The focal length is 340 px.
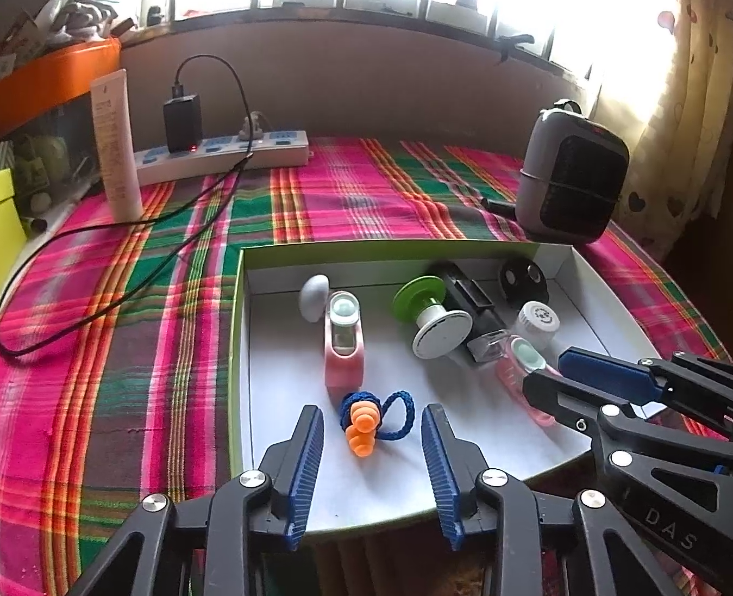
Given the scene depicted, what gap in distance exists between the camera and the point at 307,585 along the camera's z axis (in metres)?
0.090

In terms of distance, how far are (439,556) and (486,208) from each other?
325 millimetres

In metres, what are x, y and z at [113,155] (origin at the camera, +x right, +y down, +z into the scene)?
(-0.220, -0.131, 0.211)

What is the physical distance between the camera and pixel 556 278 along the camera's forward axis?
24.8cm

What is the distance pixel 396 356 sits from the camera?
17.6cm

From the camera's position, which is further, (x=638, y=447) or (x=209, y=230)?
(x=209, y=230)

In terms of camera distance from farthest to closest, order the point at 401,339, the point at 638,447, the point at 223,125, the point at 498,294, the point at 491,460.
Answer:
the point at 223,125
the point at 498,294
the point at 401,339
the point at 491,460
the point at 638,447

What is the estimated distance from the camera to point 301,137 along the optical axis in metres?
0.375

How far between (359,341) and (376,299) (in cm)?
5.7

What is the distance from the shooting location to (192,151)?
33.1cm

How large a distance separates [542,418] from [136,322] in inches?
9.51

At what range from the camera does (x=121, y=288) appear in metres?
0.192

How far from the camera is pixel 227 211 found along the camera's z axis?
10.80 inches

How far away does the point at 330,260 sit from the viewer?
195 millimetres

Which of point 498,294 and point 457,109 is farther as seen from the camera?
point 457,109

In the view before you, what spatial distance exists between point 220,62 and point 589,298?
0.577 m

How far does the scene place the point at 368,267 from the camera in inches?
8.02

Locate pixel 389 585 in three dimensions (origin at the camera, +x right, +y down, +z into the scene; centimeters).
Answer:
(0.8, 10.9, 9.3)

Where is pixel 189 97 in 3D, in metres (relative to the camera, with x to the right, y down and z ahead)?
(-0.208, -0.243, 0.304)

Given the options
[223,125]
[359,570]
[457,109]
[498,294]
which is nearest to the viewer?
[359,570]

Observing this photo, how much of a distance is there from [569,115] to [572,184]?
6.7 cm

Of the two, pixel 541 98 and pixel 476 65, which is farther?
pixel 541 98

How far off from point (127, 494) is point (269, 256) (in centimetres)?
14.6
